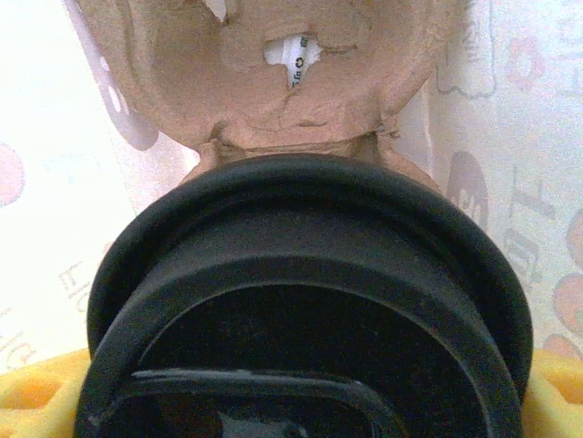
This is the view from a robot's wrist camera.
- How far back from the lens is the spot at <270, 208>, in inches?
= 2.6
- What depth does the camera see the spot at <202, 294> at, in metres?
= 0.056
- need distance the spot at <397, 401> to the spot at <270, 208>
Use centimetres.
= 4.2
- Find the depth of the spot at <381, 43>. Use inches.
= 5.0
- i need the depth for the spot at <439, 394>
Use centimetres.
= 6.1
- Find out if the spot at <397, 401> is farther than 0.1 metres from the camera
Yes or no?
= No
